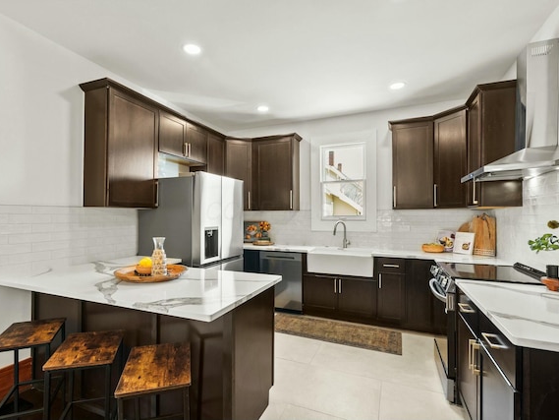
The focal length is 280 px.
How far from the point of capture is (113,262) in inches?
106

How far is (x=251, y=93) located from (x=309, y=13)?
1.45 m

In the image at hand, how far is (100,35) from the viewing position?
7.48 feet

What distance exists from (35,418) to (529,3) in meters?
4.37

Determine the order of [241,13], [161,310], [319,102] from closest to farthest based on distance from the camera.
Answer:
[161,310], [241,13], [319,102]

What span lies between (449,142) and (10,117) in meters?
4.16

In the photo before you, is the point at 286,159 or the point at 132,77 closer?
the point at 132,77

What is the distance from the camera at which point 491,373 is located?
1374 mm

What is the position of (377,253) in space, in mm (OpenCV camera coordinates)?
(1181, 523, 3457)

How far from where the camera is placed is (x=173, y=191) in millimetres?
3016

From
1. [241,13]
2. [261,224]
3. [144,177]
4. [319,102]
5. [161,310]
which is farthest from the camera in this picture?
[261,224]

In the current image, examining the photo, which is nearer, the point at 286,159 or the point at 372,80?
the point at 372,80

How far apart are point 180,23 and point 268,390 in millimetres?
2783

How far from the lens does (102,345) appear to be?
1.52 metres

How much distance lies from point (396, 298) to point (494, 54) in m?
2.62

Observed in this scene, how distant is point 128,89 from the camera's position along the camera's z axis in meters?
2.58

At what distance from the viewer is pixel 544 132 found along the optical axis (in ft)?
6.93

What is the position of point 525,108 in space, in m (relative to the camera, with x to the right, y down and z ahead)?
(1.91, -0.79, 2.28)

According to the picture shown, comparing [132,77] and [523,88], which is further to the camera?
[132,77]

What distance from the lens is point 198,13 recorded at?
80.4 inches

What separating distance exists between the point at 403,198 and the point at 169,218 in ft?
9.43

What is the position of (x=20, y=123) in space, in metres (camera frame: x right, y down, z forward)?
(-2.03, -0.68, 2.12)

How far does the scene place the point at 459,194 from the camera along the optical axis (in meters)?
3.21
